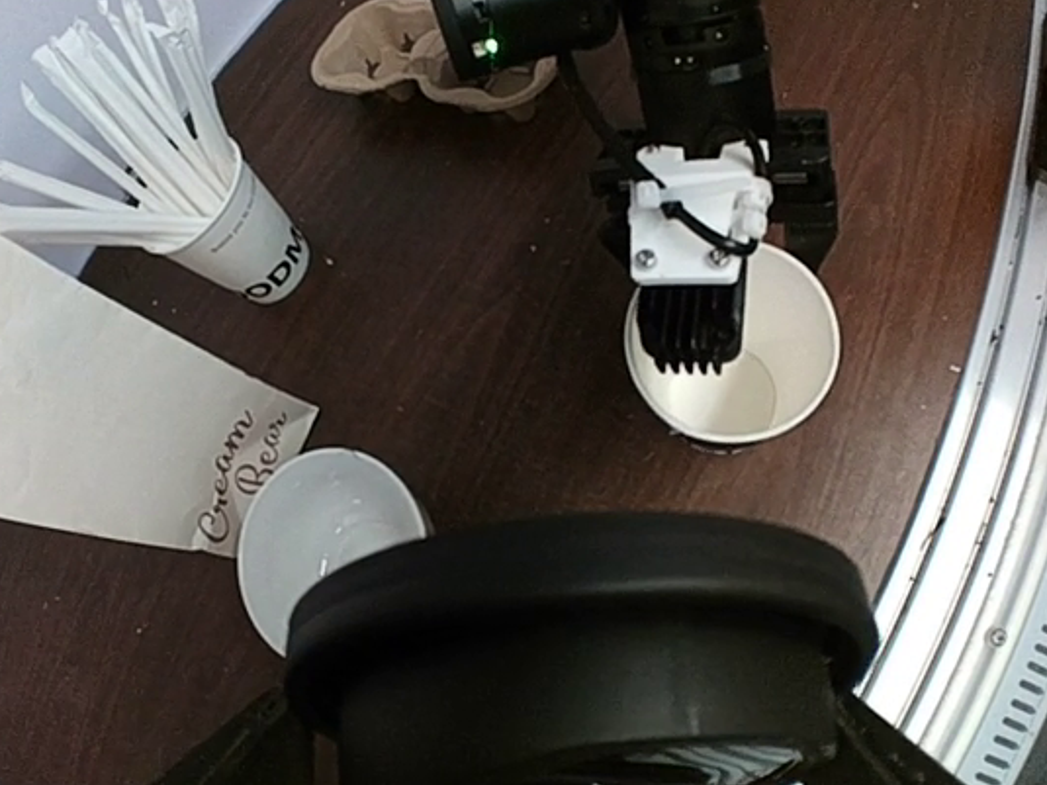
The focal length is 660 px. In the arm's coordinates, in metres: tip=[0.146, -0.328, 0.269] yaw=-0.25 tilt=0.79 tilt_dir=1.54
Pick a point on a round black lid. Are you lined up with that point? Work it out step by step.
Round black lid: at (574, 656)
Spot straight below the gripper: (559, 734)
Offset right in the image ≈ 0.010 m
Offset up in the image ≈ 0.015 m
Image right, in the arm's axes = (cos(yaw), sin(yaw)) = (cos(-0.25), sin(-0.25)) = (0.969, -0.247)
Image up, in the arm's axes = (-sin(yaw), cos(yaw)) = (0.247, 0.969)
Move = offset right * image right + offset up * image up = 0.010 * (0.969, -0.247) + 0.015 * (0.247, 0.969) = (0.013, 0.012) m
New position = tip + move = (0.146, -0.328) + (0.013, 0.012) = (0.159, -0.316) m
Length of the move = sqrt(0.013^2 + 0.012^2) = 0.018 m
Lined up (within 0.02 m)? 0.018 < 0.02, so yes
